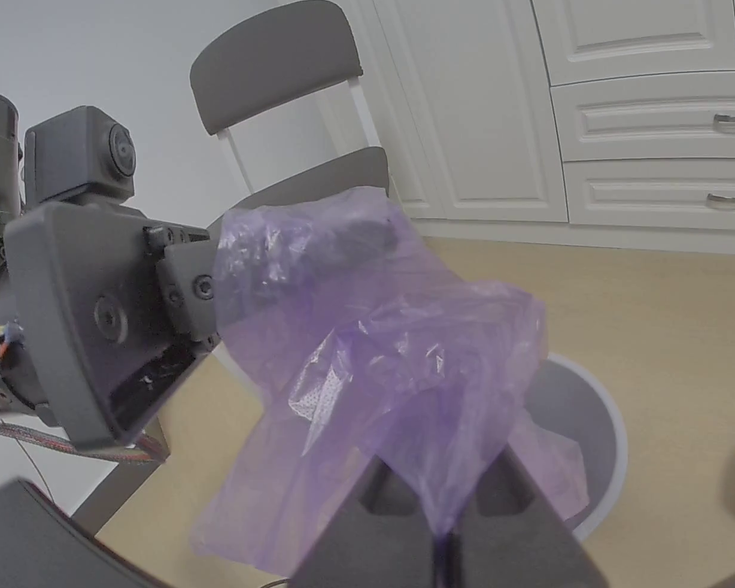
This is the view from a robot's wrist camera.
I need to know which of the point at (470, 205) and the point at (672, 390) is farther from the camera. The point at (470, 205).
Compare the depth of the point at (623, 101) and the point at (436, 233). Which is farther? The point at (436, 233).
Depth estimate for the point at (252, 62), please. Roughly is fine. Roughly 542 mm.
